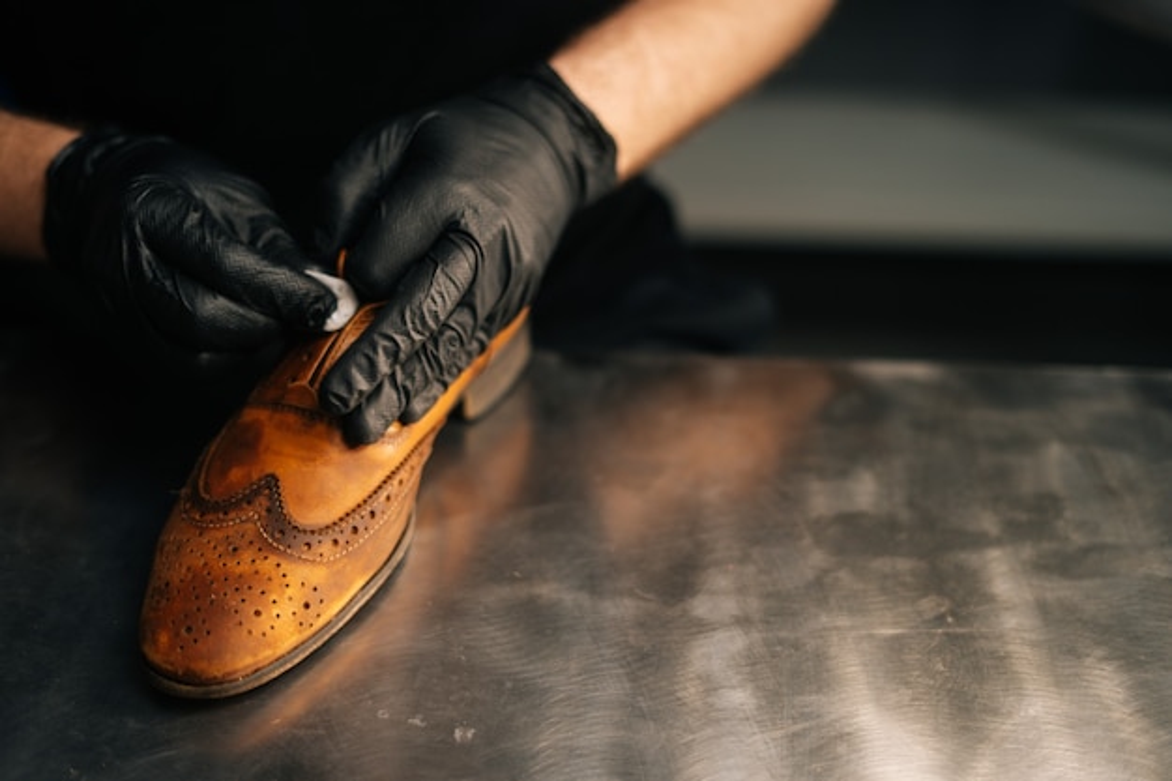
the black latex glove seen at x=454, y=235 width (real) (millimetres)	103
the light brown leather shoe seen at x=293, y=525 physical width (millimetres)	89
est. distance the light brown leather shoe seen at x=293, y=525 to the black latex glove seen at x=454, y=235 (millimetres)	142
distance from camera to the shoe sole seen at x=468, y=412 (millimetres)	810
